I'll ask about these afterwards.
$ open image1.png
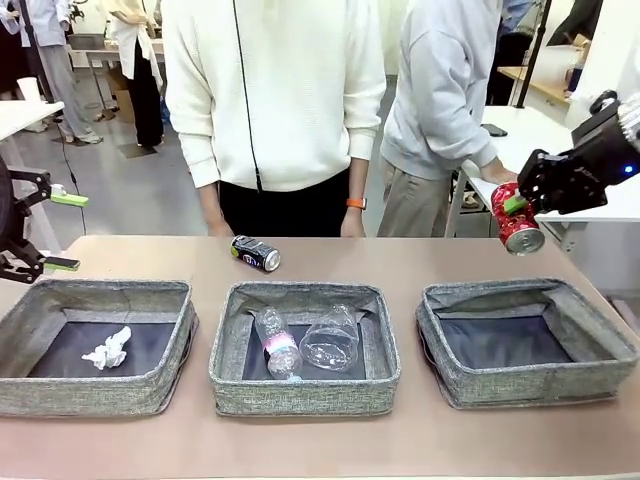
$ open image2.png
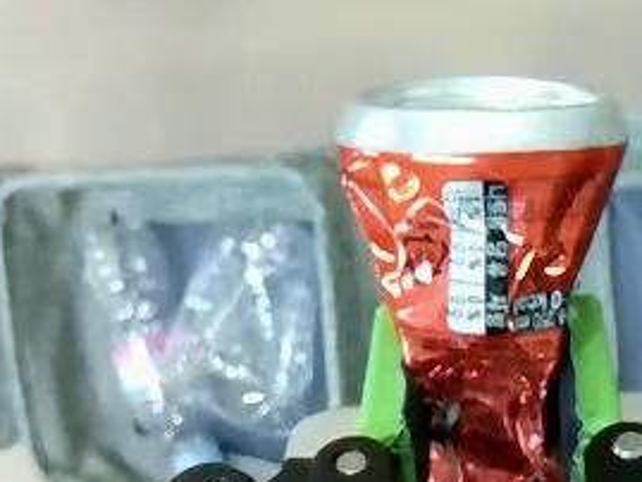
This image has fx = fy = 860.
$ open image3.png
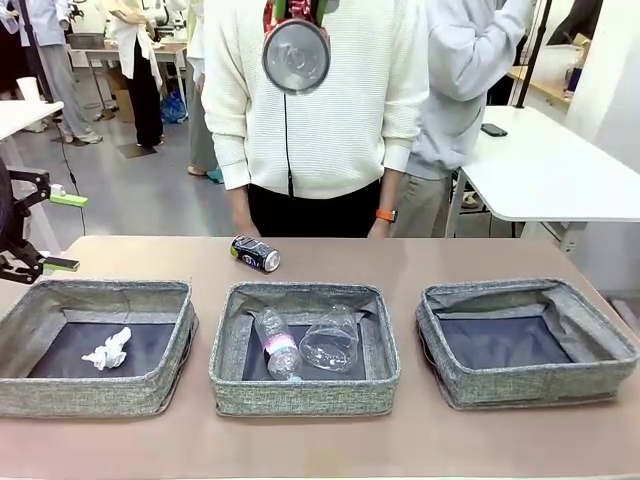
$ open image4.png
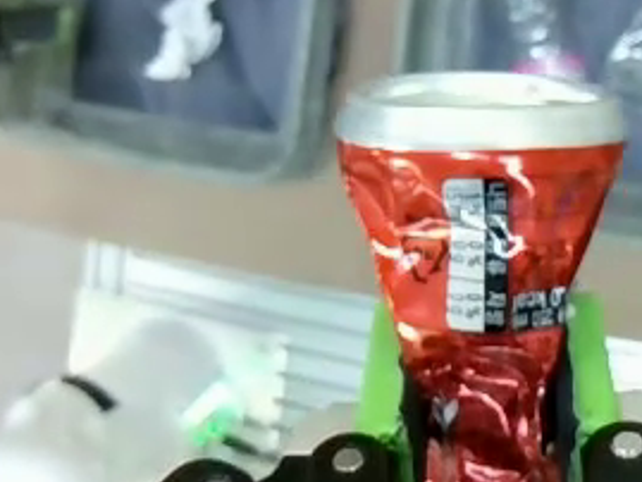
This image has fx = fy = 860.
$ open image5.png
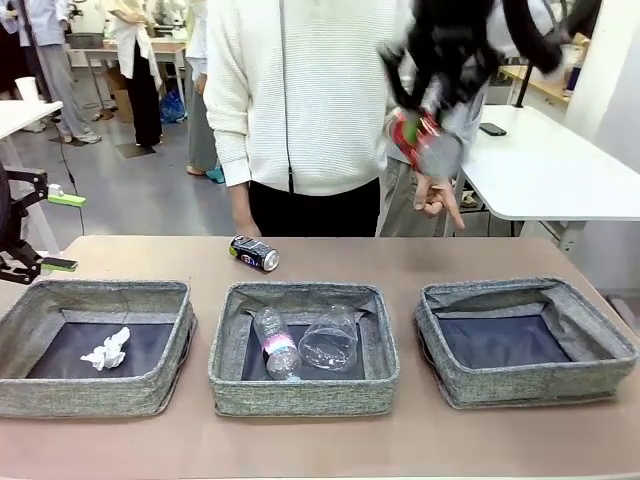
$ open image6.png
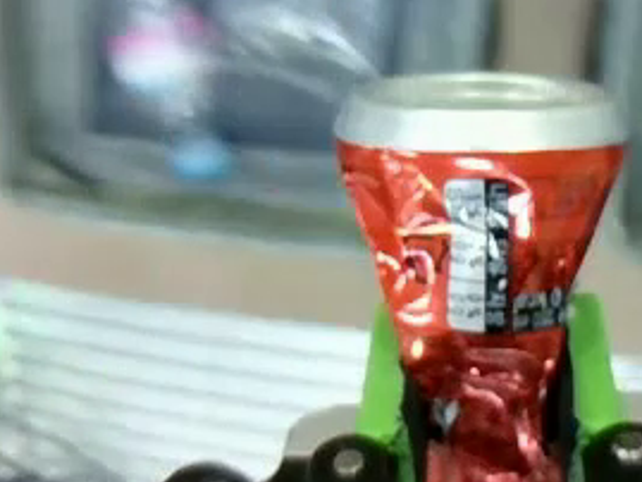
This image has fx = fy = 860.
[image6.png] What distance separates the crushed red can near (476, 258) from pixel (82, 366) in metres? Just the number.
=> 0.755
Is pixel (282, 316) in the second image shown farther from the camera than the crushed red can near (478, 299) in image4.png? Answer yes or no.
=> yes
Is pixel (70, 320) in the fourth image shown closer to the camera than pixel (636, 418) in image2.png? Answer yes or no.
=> no
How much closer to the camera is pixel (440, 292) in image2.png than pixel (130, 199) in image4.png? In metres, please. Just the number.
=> 0.634
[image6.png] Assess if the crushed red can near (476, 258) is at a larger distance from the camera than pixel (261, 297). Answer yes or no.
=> no
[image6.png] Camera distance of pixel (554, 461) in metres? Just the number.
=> 0.131
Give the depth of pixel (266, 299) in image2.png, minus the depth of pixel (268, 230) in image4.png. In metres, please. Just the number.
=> -0.243
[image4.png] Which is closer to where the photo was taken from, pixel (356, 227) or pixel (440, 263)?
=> pixel (440, 263)
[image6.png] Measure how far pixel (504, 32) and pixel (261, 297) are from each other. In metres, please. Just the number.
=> 0.240
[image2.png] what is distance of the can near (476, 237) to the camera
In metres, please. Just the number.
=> 0.121
